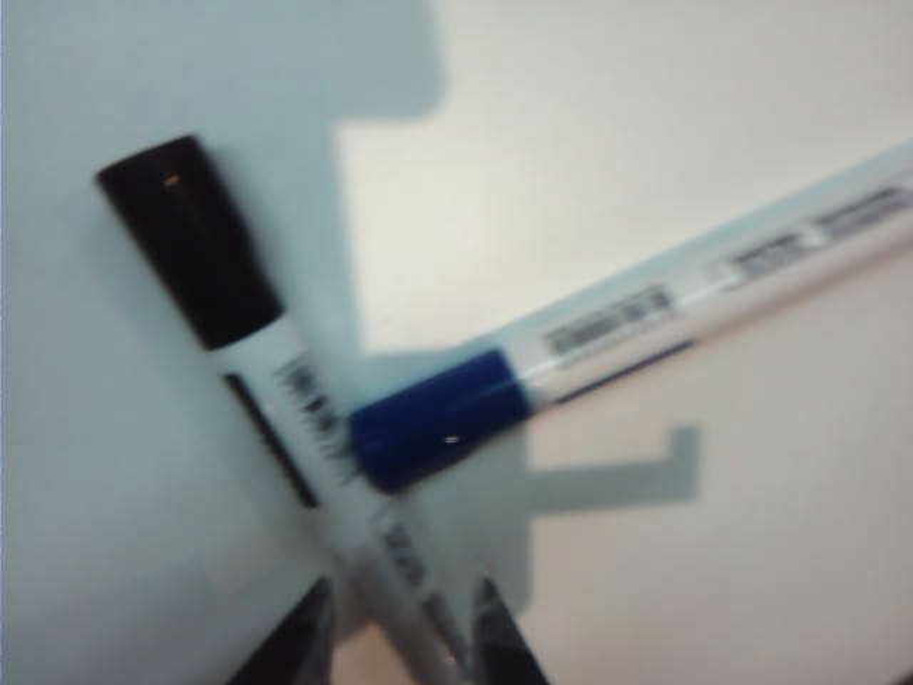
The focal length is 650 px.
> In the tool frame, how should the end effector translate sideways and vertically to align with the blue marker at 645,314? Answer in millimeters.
41 right, then 28 up
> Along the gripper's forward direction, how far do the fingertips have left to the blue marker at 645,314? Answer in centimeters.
4.0
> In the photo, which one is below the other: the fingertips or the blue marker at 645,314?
the fingertips
